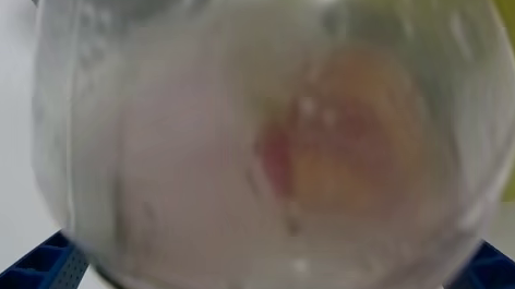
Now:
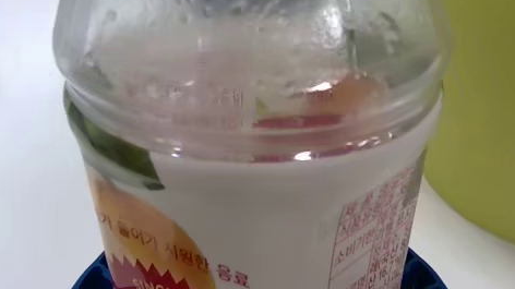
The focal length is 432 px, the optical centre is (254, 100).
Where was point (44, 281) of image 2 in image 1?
out of view
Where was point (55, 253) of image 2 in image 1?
out of view
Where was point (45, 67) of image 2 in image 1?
out of view
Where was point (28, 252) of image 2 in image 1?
out of view
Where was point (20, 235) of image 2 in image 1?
out of view
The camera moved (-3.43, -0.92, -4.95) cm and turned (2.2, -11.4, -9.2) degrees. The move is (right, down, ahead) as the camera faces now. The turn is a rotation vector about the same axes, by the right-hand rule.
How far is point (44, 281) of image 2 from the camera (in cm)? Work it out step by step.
Match in image 1: out of view, so can't triangulate
Depth ≈ 25.3 cm
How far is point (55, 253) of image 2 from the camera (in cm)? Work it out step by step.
Match in image 1: out of view, so can't triangulate
Depth ≈ 26.9 cm
